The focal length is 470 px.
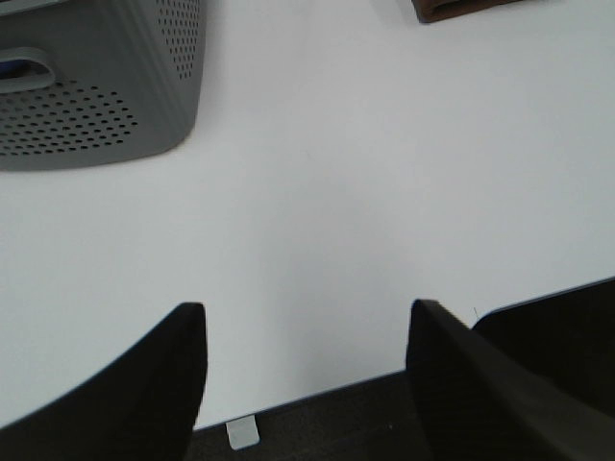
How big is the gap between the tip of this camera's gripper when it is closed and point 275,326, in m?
0.267

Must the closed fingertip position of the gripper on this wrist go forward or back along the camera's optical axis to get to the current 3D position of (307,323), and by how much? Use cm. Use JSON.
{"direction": "forward", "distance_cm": 25.8}

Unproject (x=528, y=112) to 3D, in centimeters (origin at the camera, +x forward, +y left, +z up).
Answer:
(45.4, -21.2, 9.2)

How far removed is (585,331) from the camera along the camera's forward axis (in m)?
0.369

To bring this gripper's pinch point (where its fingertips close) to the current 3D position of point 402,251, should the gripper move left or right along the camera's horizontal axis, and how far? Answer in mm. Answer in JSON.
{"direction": "right", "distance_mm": 82}

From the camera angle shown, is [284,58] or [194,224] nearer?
[194,224]

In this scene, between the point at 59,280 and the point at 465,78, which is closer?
the point at 59,280

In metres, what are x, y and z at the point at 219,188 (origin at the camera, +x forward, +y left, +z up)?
(0.436, 0.079, 0.019)

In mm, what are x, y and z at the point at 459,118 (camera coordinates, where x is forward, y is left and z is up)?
(455, -147, 87)

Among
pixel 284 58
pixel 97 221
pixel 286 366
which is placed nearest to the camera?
pixel 286 366

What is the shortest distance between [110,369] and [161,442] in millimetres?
17

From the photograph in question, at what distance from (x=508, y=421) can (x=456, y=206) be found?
14.31 inches

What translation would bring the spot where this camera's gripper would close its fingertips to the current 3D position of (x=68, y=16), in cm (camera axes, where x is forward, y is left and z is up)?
(16.9, 14.3, 14.8)

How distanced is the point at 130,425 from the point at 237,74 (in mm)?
455

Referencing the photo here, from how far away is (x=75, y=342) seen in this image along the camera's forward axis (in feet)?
1.257

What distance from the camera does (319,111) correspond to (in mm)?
466

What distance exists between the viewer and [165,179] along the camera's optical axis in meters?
0.443

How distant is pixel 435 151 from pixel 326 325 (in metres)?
0.191

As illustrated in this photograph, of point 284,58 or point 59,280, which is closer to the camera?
point 59,280

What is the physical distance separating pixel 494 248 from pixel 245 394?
23.3cm

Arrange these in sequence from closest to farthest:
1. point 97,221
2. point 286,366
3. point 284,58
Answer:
point 286,366 → point 97,221 → point 284,58

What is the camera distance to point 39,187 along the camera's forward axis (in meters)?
0.445

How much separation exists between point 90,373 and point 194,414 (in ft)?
1.010

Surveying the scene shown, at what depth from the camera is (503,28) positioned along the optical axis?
0.498m

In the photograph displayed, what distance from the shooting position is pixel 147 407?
0.262 ft

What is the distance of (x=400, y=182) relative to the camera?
0.429 meters

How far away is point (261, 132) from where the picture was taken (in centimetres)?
46.0
